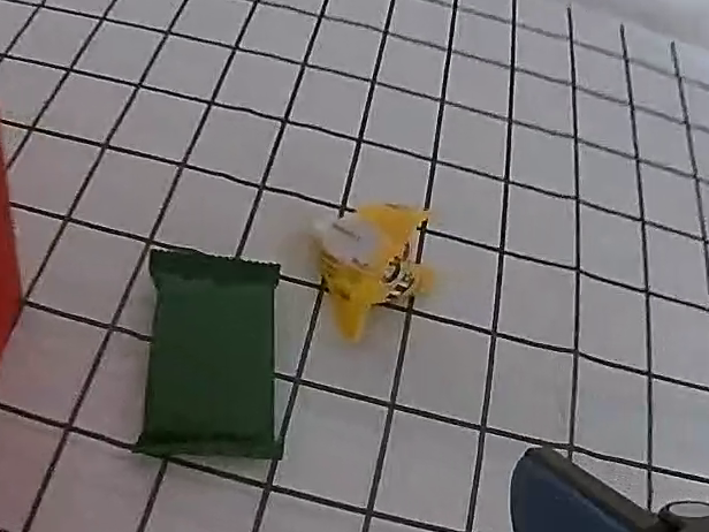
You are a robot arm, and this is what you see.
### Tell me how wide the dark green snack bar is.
Roughly 4.6 cm

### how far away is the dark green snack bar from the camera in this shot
Roughly 33.1 cm

